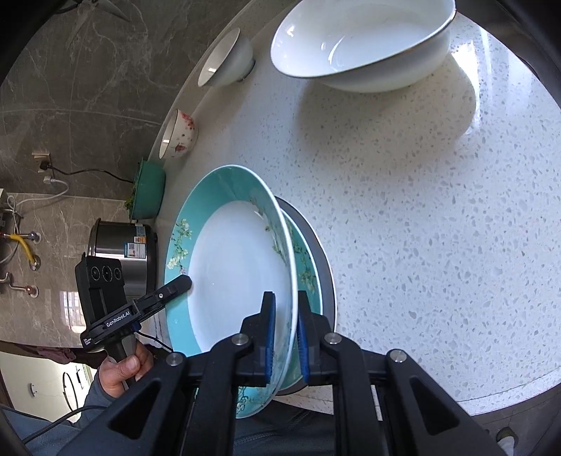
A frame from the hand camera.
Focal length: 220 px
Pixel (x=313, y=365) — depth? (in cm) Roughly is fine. 7 centimetres.
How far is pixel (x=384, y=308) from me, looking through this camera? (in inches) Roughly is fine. 5 inches.
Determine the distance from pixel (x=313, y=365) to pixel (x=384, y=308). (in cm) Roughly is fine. 8 centimetres.
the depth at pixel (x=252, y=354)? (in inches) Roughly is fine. 3 inches.
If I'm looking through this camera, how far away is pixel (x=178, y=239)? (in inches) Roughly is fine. 10 inches.
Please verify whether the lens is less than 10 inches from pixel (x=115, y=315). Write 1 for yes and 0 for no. 1
